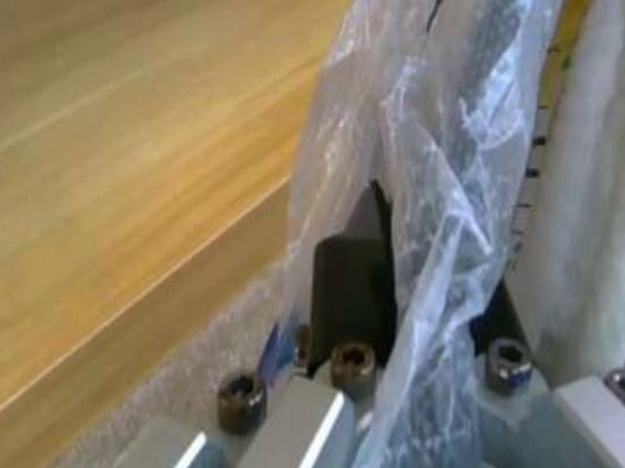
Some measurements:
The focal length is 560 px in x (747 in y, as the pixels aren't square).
From this vantage point, how far off is the spot at (91, 455) in cm? Answer in a sentence.
It's 37.5cm away.

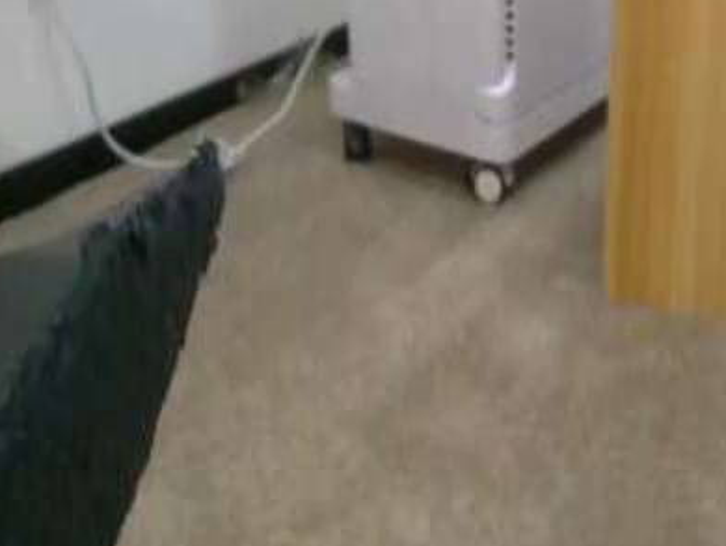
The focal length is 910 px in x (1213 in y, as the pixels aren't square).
From this vantage point, how far off is the spot at (563, 23) in cm? Answer in a sentence.
It's 130.0cm away.

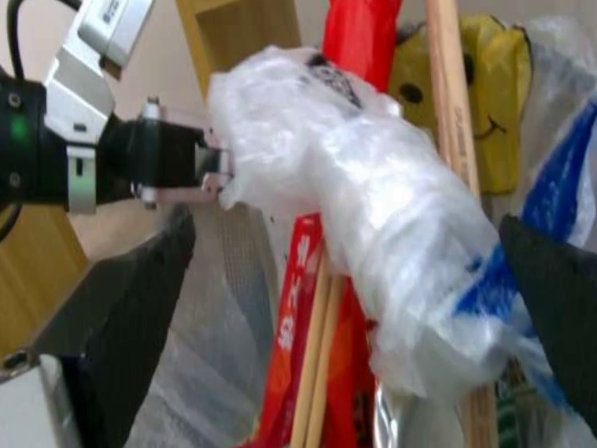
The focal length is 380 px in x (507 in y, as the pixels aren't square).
From this vantage point, how far off is the spot at (134, 19) in cm? Answer in a sentence.
It's 19.1cm away.

